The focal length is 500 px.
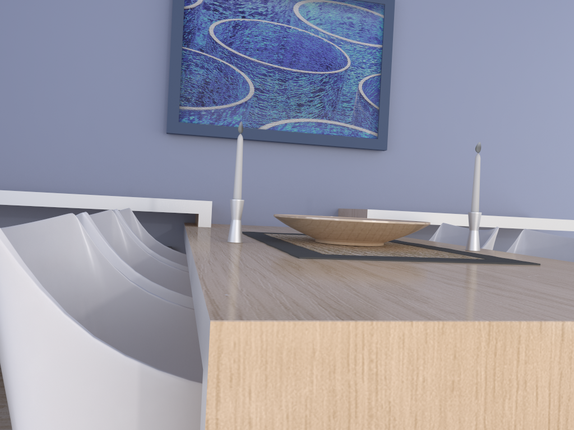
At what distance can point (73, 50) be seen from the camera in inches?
102

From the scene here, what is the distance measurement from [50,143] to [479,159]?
210 centimetres

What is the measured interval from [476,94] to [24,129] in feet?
8.54

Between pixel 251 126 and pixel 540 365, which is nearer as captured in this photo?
pixel 540 365

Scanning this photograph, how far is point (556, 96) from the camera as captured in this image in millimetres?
3213

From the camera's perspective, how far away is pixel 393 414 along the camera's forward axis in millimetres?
485

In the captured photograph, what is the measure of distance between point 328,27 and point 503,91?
1.21 metres

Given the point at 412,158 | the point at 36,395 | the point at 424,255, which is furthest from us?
the point at 412,158

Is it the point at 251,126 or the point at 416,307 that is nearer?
the point at 416,307

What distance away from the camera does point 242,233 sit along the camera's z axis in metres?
1.91

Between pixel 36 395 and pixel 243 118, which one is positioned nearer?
pixel 36 395

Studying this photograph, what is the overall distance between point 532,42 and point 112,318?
10.4 feet

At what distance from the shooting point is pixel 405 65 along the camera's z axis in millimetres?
2987

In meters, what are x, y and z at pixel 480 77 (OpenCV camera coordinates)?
(1.20, -0.86, 3.09)

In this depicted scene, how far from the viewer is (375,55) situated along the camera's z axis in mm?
2872

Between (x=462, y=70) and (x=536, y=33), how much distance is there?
58 cm

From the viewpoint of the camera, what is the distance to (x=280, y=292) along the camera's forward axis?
2.01 ft

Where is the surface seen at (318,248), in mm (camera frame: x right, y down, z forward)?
(84, 90, 1317)

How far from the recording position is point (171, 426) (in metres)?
0.59

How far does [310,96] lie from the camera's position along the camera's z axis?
280 cm

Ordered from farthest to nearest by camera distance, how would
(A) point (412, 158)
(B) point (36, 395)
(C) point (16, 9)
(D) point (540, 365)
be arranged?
(A) point (412, 158) > (C) point (16, 9) > (B) point (36, 395) > (D) point (540, 365)

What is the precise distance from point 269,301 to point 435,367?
185mm

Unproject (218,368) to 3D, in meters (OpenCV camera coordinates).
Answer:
(-0.06, 0.14, 0.45)
